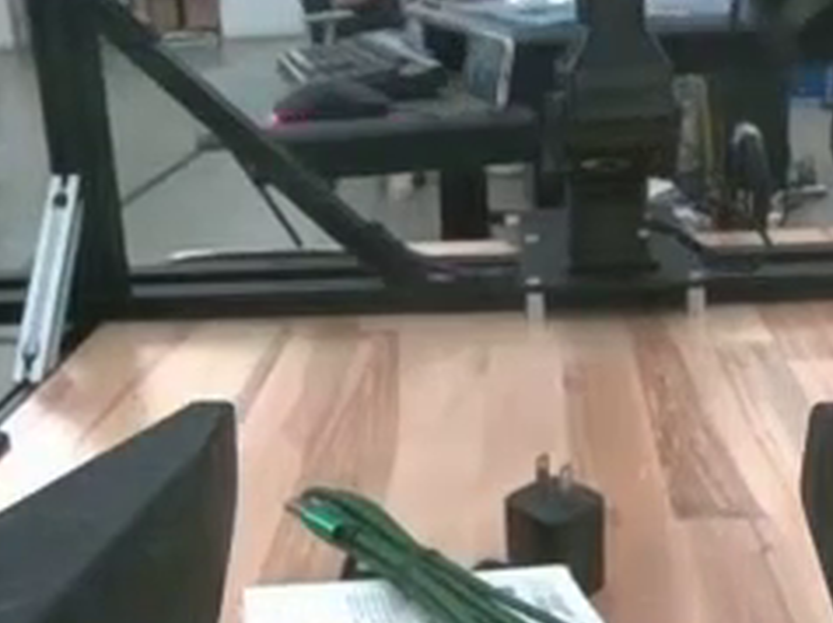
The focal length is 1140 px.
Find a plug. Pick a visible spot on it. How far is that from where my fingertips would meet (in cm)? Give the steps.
Where the fingertips would meet: pixel (526, 443), depth ≈ 10.9 cm
Plug: pixel (558, 509), depth ≈ 43.7 cm
Forward = object depth − fingertip depth = 43.7 − 10.9 = 32.8 cm
Right of the fingertips ≈ 4.4 cm
Down from the fingertips ≈ 8.1 cm
Total distance = √(forward² + right² + down²) = √(32.8² + 4.4² + 8.1²) = 34.1 cm
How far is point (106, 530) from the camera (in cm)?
7.6
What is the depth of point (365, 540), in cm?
39.9
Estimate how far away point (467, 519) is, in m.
0.51
